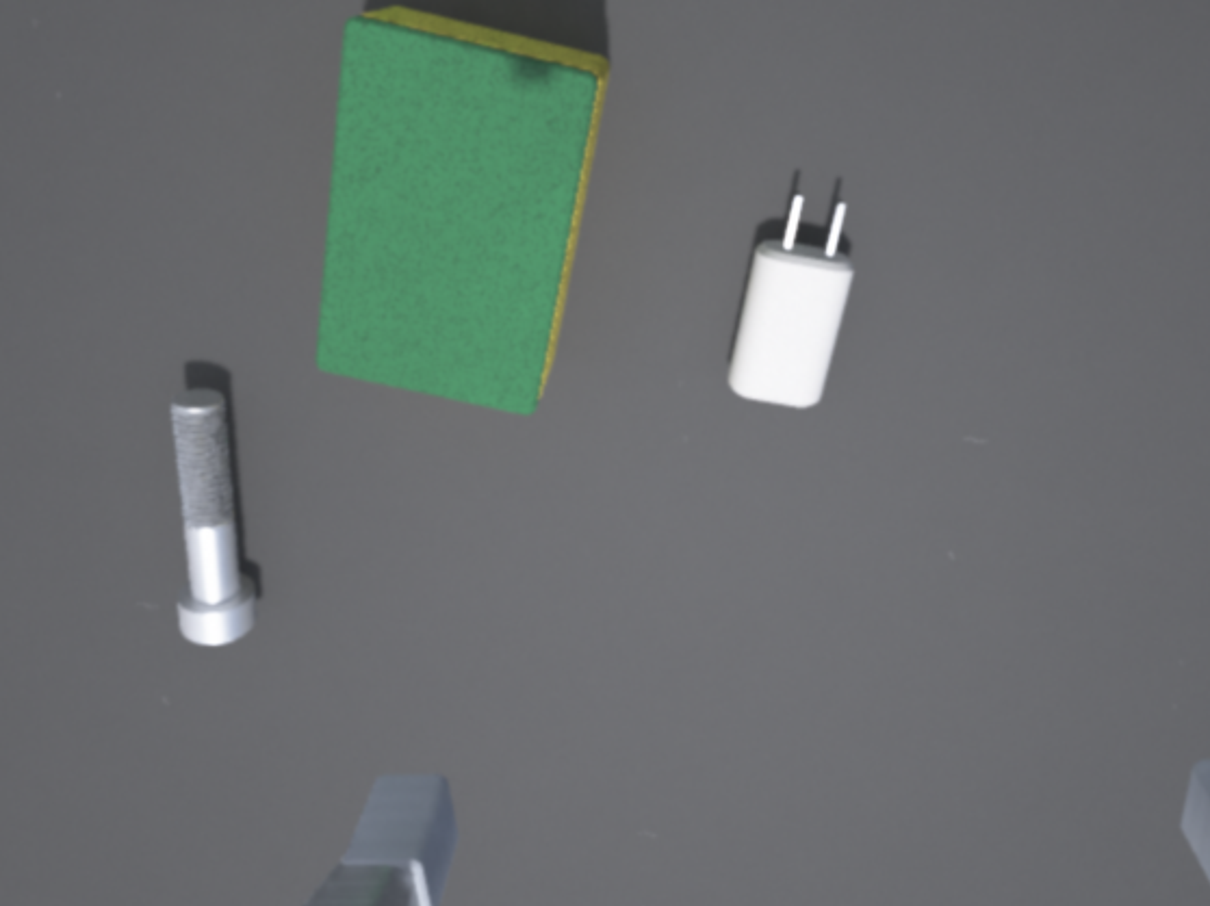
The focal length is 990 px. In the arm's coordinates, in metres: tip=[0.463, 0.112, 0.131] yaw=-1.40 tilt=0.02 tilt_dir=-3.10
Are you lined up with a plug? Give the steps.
Plug: pixel (790, 317)
Spot straight below the gripper: (754, 313)
Offset right in the image ≈ 0.010 m
Offset up in the image ≈ -0.001 m
Image right, in the arm's axes = (cos(yaw), sin(yaw)) = (cos(-1.40), sin(-1.40)) = (0.170, -0.985)
Image up, in the arm's axes = (-sin(yaw), cos(yaw)) = (0.985, 0.170)
Move = offset right × image right + offset up × image up = 0.010 × (0.170, -0.985) + (-0.001) × (0.985, 0.170) = (0.001, -0.010) m
New position = tip + move = (0.463, 0.112) + (0.001, -0.010) = (0.464, 0.102) m
Length of the move = √(0.001² + (-0.010)²) = 0.010 m
Lined up (within 0.02 m)? 0.010 < 0.02, so yes
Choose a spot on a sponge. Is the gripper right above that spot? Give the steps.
Sponge: pixel (454, 206)
Spot straight below the gripper: (754, 313)
Offset right in the image ≈ -0.080 m
Offset up in the image ≈ 0.042 m
Image right, in the arm's axes = (cos(yaw), sin(yaw)) = (cos(-1.40), sin(-1.40)) = (0.170, -0.985)
Image up, in the arm's axes = (-sin(yaw), cos(yaw)) = (0.985, 0.170)
Move = offset right × image right + offset up × image up = -0.080 × (0.170, -0.985) + 0.042 × (0.985, 0.170) = (0.028, 0.086) m
New position = tip + move = (0.463, 0.112) + (0.028, 0.086) = (0.491, 0.198) m
Length of the move = √(0.028² + 0.086²) = 0.090 m
Lined up (within 0.02 m)? 0.090 ≥ 0.02, so no
